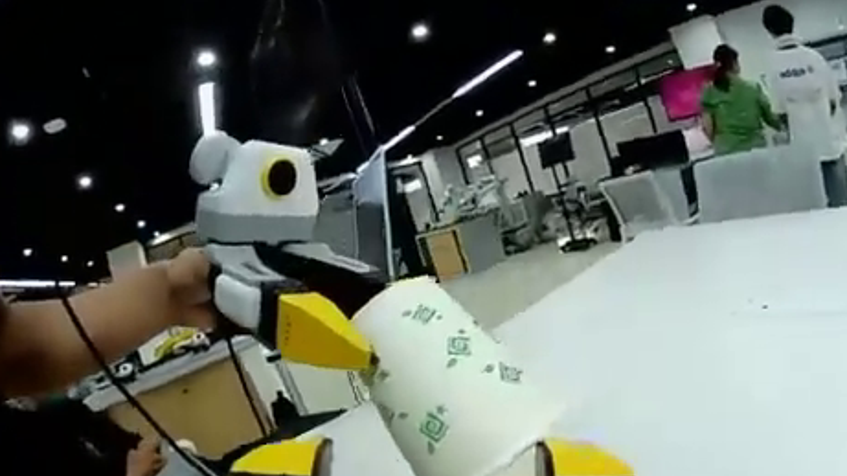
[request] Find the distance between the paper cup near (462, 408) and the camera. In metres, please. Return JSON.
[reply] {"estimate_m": 0.130}
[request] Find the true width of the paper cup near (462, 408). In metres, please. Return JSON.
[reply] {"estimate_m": 0.054}
